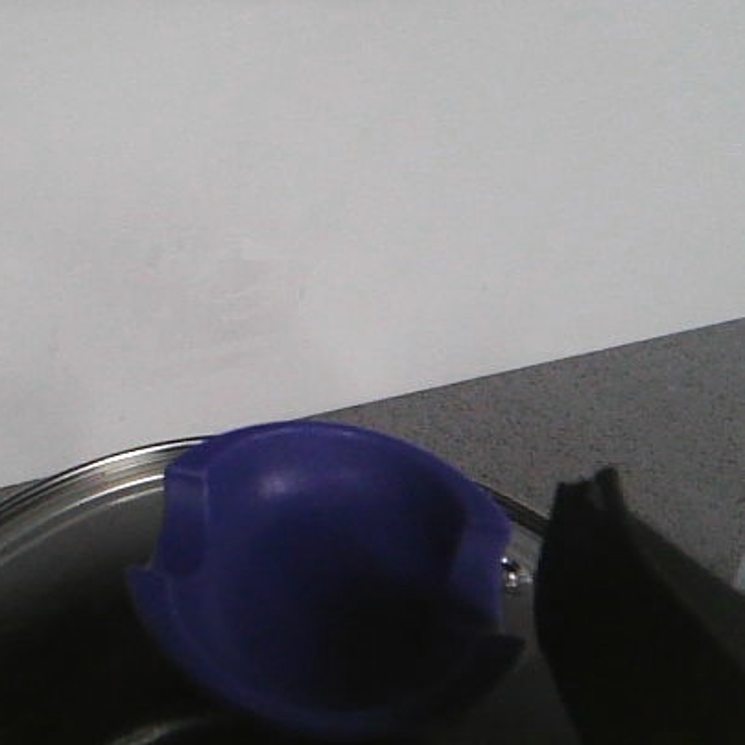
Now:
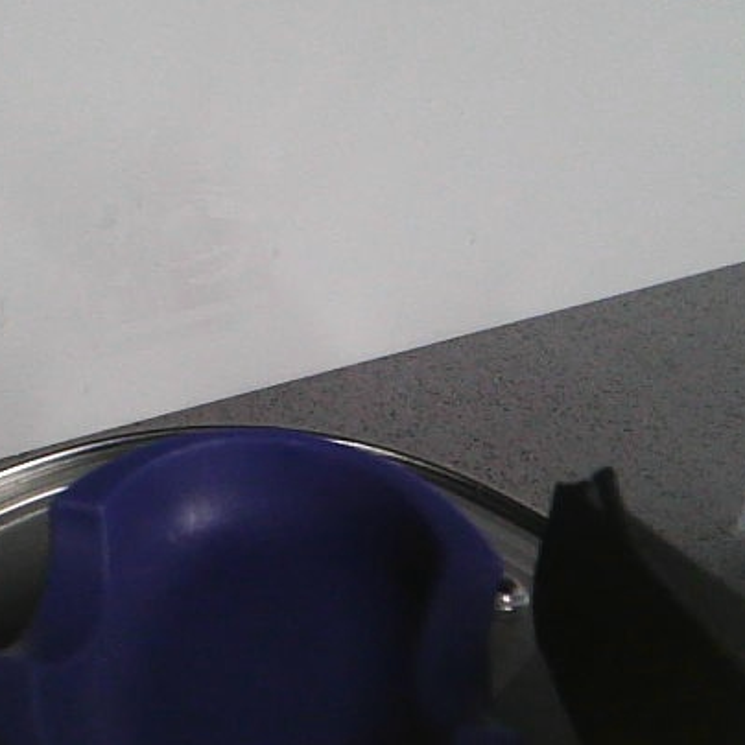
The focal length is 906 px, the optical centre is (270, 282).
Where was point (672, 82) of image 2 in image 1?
[671, 149]
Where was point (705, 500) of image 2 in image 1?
[698, 538]
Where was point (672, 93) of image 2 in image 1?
[671, 159]
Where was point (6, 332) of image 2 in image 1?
[56, 359]
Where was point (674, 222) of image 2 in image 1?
[673, 279]
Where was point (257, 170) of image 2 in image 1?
[288, 218]
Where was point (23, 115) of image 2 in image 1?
[84, 163]
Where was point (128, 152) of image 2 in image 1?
[174, 199]
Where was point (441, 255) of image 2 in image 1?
[454, 302]
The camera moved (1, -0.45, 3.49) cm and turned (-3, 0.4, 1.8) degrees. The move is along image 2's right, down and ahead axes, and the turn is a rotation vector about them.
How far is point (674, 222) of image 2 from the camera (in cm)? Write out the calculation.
Match in image 1: (673, 279)
Lens distortion: small
With the camera's turn undone = (673, 279) rotated by (3, -0.4, -1.8) degrees = (665, 219)
Parallax in x = 665 − 674 = -9 px, too small to triangulate
Depth ≈ 53.6 cm
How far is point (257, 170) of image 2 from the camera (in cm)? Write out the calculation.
Match in image 1: (288, 218)
Lens distortion: small
With the camera's turn undone = (288, 218) rotated by (3, -0.4, -1.8) degrees = (279, 170)
Parallax in x = 279 − 257 = 22 px
Pixels from centre = 279 − 270 = 9 px
Depth = (focal length × move right − pixels from centre × move ahead) / parallax = (906 × 1 − 9 × 3.49) / 22 = (906 − 31.41) / 22 = 874.59 / 22 = 39.8 cm
